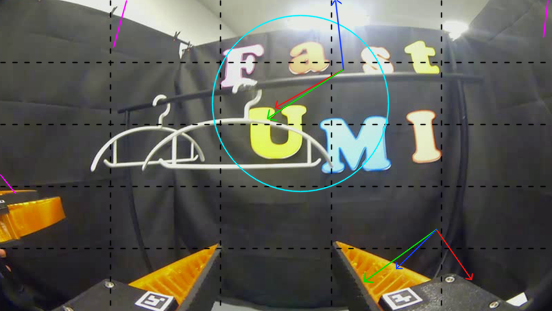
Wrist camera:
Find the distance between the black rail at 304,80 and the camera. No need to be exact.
0.38 m

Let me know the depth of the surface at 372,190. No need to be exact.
0.99 m

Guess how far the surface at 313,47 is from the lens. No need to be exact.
1.10 m

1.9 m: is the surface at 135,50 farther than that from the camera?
nope

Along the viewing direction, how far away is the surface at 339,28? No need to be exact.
1.08 m

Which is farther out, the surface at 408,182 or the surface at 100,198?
the surface at 408,182

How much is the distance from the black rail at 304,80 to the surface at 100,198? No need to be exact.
0.96 m

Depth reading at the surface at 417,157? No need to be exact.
0.94 m

